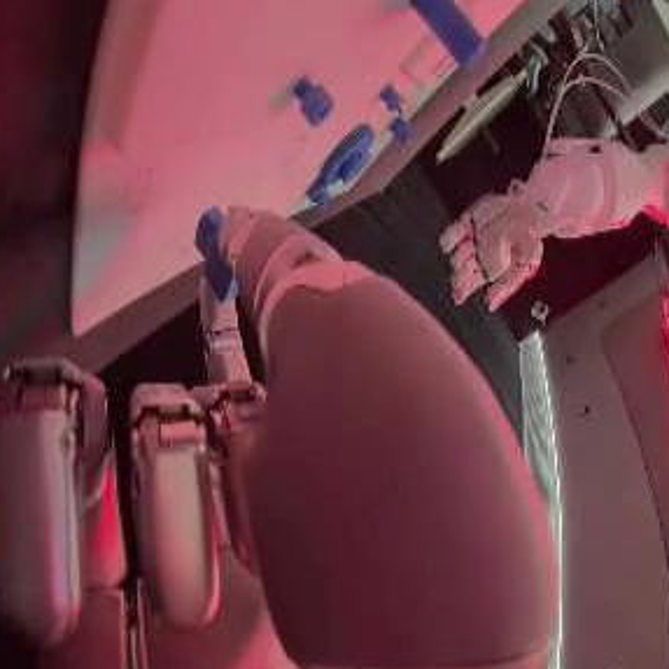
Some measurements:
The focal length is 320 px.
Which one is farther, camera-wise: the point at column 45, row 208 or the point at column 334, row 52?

the point at column 334, row 52

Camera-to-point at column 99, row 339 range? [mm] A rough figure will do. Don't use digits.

one hundred seventy-six millimetres

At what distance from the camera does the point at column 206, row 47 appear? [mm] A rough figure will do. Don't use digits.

sixty-seven millimetres

